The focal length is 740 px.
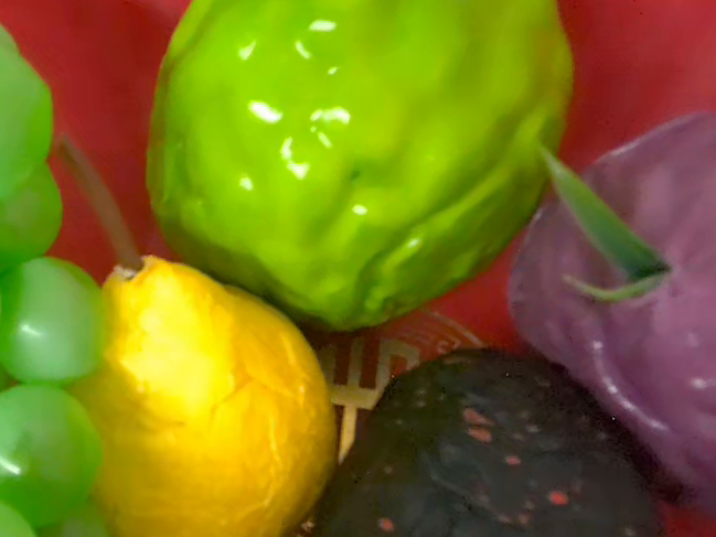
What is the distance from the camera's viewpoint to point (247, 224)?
117mm

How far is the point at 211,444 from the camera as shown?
112 millimetres

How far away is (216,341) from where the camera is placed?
0.112 metres

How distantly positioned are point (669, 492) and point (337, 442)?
0.047 metres

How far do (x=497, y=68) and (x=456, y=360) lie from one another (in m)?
0.042

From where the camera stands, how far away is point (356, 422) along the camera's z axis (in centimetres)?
13.6

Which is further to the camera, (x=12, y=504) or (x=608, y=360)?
(x=608, y=360)

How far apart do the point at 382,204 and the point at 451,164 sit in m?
0.011

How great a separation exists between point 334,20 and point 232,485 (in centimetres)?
6.6

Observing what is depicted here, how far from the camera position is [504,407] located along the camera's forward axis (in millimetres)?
122

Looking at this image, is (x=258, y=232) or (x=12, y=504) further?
(x=258, y=232)

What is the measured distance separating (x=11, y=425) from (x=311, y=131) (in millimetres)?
59

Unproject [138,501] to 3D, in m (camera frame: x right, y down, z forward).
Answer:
(-0.034, 0.035, 0.113)

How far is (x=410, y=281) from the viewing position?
129 millimetres

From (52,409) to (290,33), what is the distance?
0.062m

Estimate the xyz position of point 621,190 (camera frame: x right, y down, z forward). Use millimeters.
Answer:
(35, -10, 128)

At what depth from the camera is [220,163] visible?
116mm

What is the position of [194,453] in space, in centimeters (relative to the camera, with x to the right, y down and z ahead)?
(-2.5, 2.7, 11.2)

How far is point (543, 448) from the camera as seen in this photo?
11.7 centimetres

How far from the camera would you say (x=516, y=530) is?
0.110 metres
